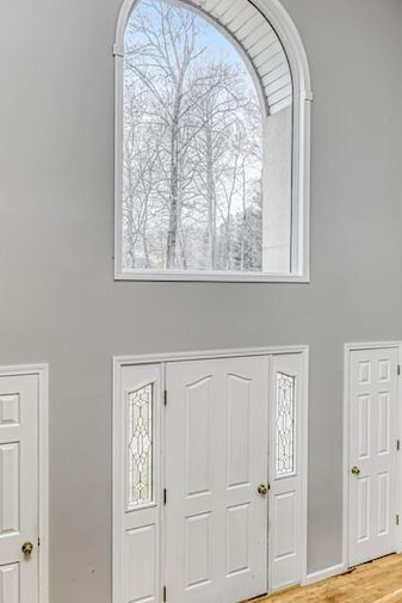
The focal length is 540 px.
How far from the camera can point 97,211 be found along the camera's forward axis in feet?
12.1

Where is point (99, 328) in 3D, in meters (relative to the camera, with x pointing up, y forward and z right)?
(-0.18, 3.69, -0.65)

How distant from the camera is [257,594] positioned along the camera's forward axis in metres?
4.23

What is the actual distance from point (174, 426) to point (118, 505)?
2.05ft

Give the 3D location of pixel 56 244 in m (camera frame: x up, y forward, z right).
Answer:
(0.37, 3.57, -0.90)

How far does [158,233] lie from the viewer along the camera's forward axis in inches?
161

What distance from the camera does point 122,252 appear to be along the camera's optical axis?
12.5 ft

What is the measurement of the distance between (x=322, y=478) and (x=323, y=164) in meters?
2.63

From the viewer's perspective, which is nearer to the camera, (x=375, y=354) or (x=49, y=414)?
(x=49, y=414)

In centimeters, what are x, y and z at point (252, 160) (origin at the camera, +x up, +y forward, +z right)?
(117, 448, 44)

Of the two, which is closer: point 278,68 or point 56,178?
point 56,178

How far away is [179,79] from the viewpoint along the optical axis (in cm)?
416

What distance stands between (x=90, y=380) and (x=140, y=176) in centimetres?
150

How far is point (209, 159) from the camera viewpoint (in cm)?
428

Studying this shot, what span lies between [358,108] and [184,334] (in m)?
2.51

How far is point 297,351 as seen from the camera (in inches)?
171

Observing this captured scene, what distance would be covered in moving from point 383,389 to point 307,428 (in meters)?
0.88

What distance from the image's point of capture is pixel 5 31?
11.2ft

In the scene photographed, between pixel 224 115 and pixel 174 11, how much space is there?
83 cm

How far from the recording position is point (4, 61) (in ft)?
11.2

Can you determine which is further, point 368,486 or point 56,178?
point 368,486
